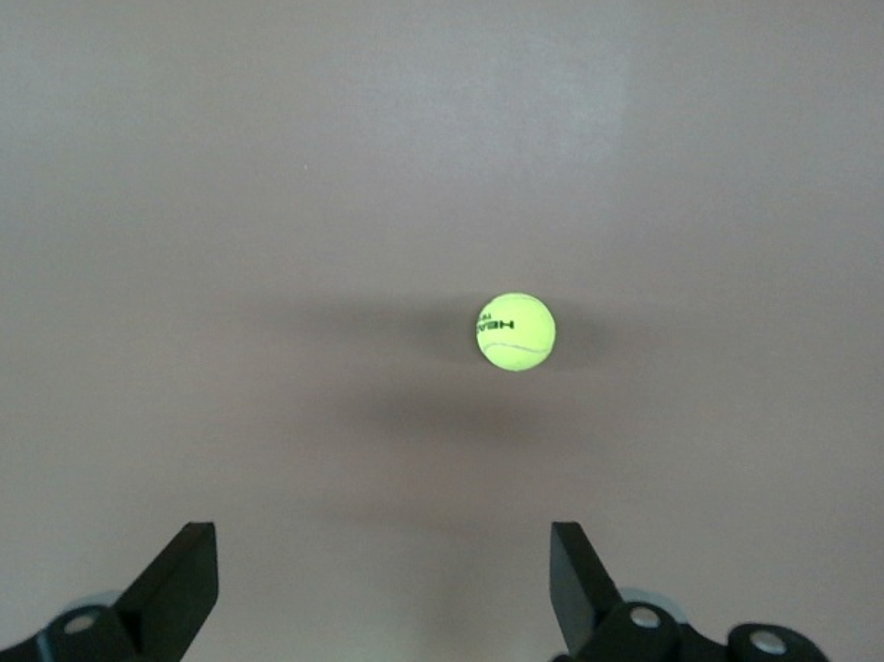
Prompt: camera view, up or down, to get the fingers pointed at the tennis ball
Response: up

Prompt: The tennis ball is on the left or the right of the end effector?
Response: right

Prompt: What's the remaining forward stroke to the tennis ball, in mm? Number only.
Response: 291

